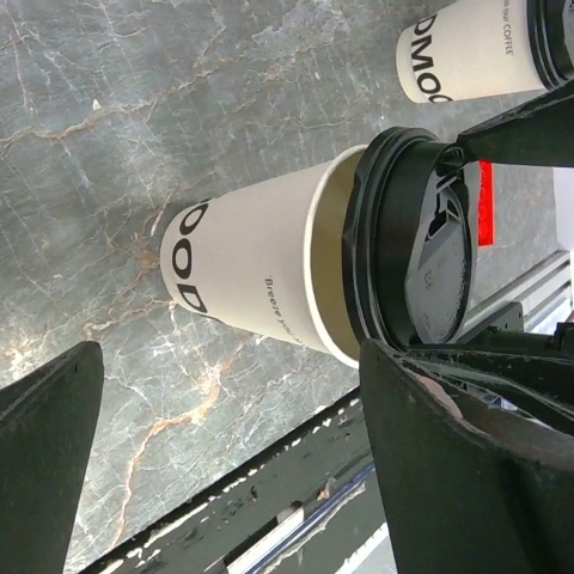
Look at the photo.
Project the fingertip-to-black lid seen at column 411, row 208 vector onto the approach axis: how long is it? Tell me briefly.
Answer: Close to 4.3 cm.
Looking down the gripper's axis, how far ahead of the tips is the cup seen at column 496, row 47? Tell me briefly.
Answer: Looks like 26.5 cm.
Does the end effector need a leftward or rightward shift to align with the black lid seen at column 411, row 208? Answer in a sentence.
Answer: It's right for the black lid seen at column 411, row 208.
need to line the fingers up with the cup seen at column 496, row 47, which way, left or right? Tell me briefly.
Answer: right
